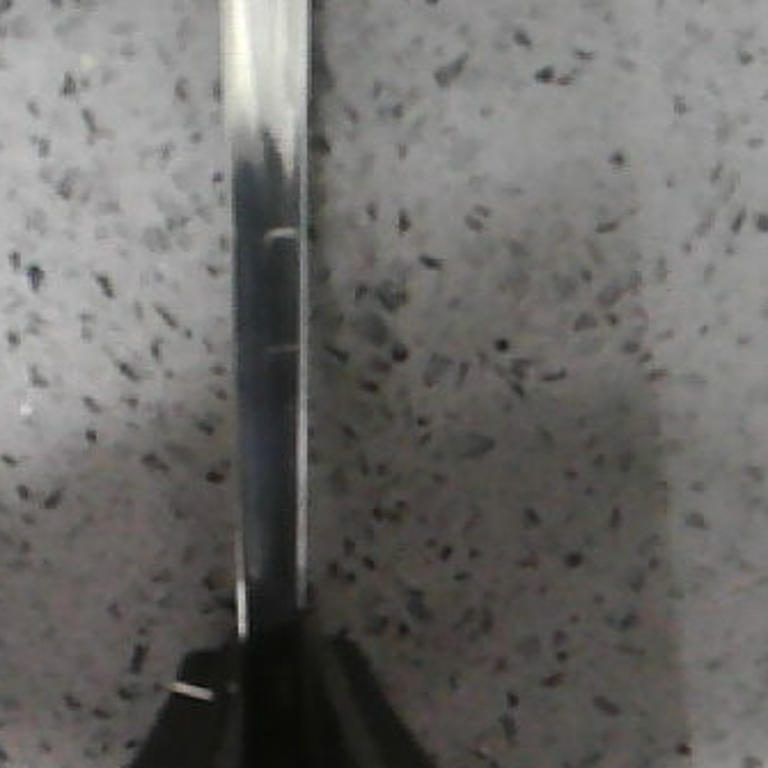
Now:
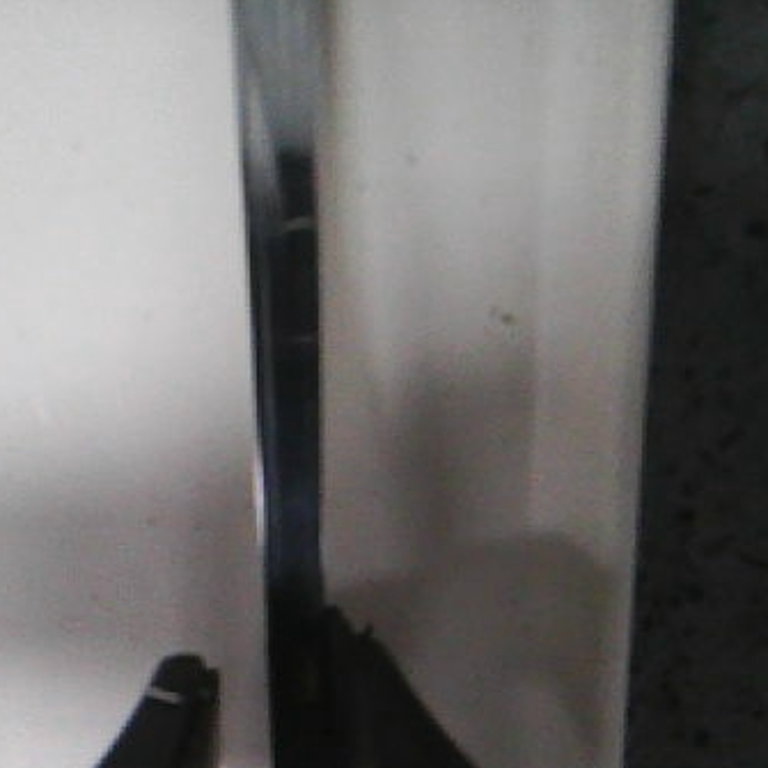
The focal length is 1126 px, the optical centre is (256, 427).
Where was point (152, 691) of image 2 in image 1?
on the gripper
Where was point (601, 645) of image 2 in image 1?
out of view
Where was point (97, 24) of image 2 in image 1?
out of view
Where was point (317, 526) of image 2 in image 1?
moved
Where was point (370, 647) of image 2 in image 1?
on the gripper
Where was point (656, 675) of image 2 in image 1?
out of view
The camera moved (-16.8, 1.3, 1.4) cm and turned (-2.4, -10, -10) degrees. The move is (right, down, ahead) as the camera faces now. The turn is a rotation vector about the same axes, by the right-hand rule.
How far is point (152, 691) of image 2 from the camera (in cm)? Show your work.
In image 1: it moves with the camera, so can't triangulate
Depth: about 10.4 cm
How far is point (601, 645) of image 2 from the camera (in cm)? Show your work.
In image 1: out of view, so can't triangulate
Depth: about 12.7 cm
